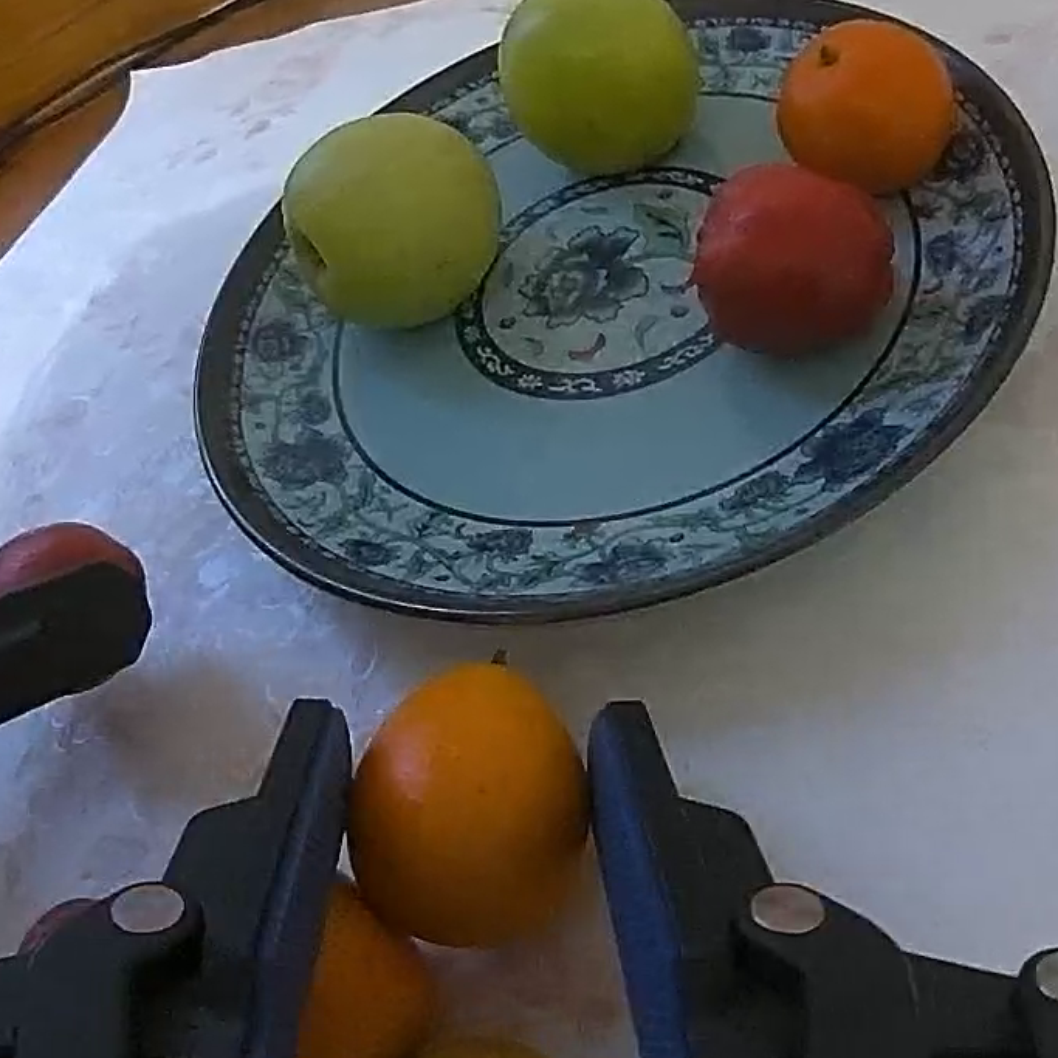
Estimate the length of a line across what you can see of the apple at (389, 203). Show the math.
Actual span ~ 4.3 cm
Opposite edges: (359, 120), (432, 320)
Span in the image = sqrt((432 - 359)**2 + (320 - 120)**2) = 213 px
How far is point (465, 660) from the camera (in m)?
0.154
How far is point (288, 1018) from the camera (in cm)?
7.3
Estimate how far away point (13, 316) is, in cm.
30.7
